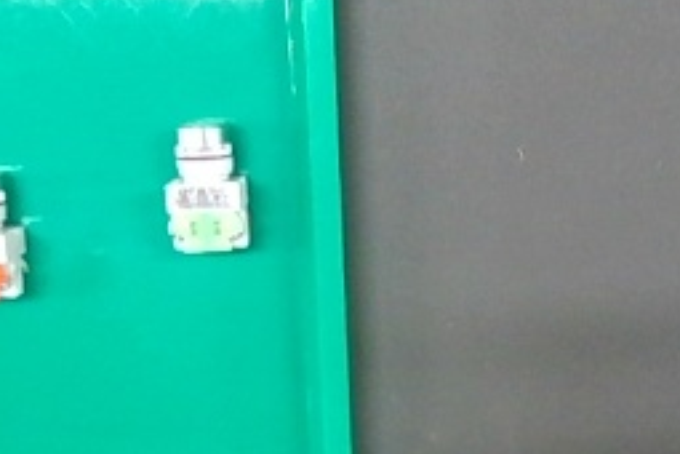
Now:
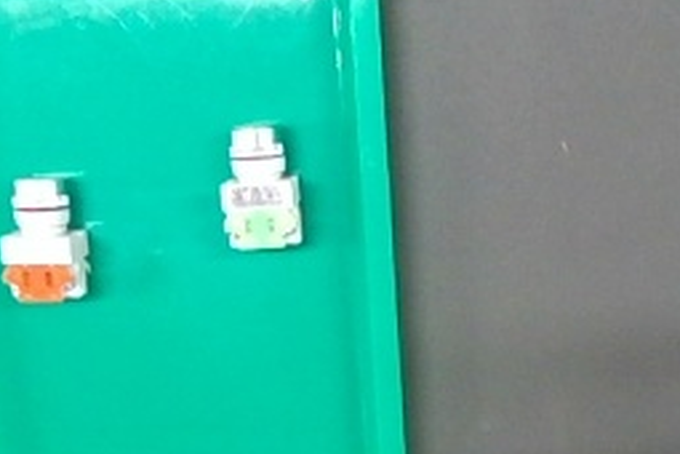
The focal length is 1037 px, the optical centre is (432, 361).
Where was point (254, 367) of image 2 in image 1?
[198, 372]
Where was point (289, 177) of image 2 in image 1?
[236, 178]
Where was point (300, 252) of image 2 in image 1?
[247, 255]
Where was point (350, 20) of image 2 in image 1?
[303, 17]
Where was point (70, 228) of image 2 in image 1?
[6, 225]
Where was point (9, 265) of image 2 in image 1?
out of view
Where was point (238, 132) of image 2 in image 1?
[184, 130]
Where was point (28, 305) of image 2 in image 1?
out of view
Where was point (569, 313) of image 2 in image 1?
[522, 324]
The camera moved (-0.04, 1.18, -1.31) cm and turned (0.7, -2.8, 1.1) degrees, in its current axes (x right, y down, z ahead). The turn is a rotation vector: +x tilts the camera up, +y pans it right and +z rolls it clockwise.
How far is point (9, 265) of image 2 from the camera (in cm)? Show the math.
Same point in image 1: out of view, so can't triangulate
Depth by eye ≈ 54.2 cm
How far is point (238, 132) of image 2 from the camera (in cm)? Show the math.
Same point in image 1: (184, 130)
Lens distortion: small
Corrected for the turn = (184, 130) rotated by (-0.7, 2.8, -1.1) degrees = (233, 150)
Shift in y = 150 - 132 = 18 px
Pixels from centre = 150 - 361 = -211 px
Depth = (focal length × move down - pixels from centre × move ahead) / shift = (1037 × 1.18 - (-211) × (-1.31)) / 18 = (1223.66 - 276.41) / 18 = 947.25 / 18 = 52.6 cm
